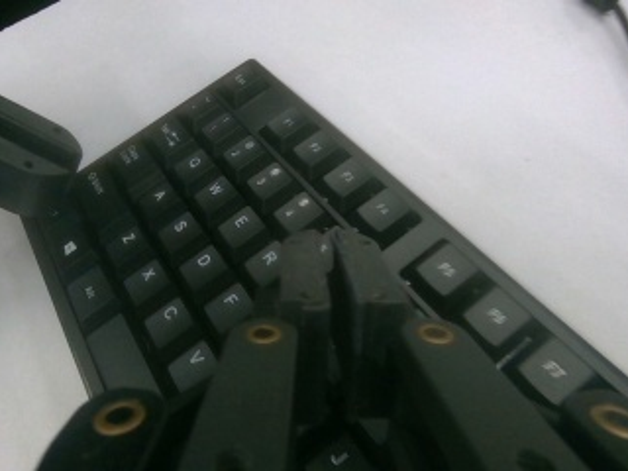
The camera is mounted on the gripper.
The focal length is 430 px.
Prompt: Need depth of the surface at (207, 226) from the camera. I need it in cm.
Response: 15.5cm

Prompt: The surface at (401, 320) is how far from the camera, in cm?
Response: 7.5cm

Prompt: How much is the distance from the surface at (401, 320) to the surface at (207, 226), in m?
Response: 0.098m

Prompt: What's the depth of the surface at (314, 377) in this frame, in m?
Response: 0.075m

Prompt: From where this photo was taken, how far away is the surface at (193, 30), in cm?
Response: 24.1cm

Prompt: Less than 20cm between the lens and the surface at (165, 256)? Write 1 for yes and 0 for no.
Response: 1

